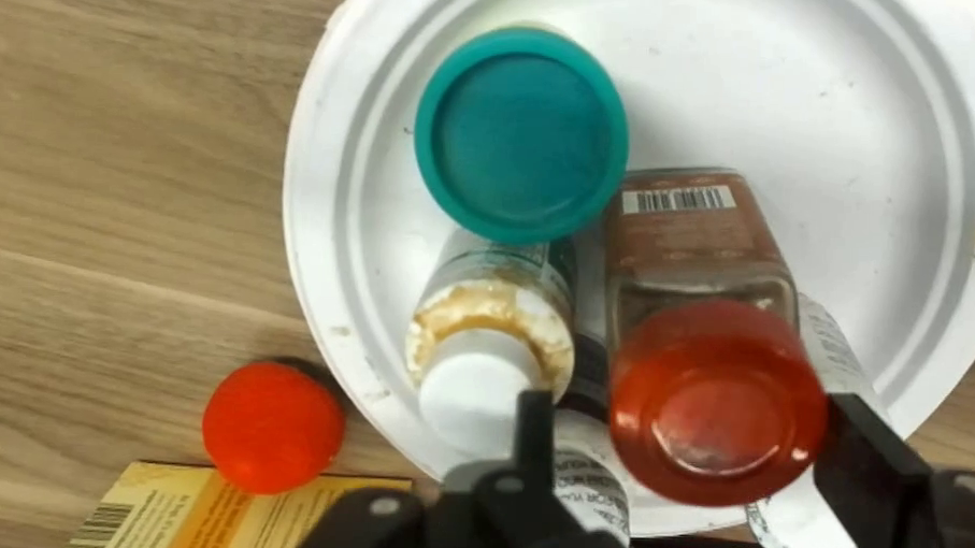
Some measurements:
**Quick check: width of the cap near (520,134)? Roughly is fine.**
about 5 centimeters

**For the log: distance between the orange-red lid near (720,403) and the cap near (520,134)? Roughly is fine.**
about 8 centimeters

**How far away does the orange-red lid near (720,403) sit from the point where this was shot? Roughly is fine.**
about 15 centimeters

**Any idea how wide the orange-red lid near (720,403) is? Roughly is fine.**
about 4 centimeters

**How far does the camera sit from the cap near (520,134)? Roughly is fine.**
about 19 centimeters

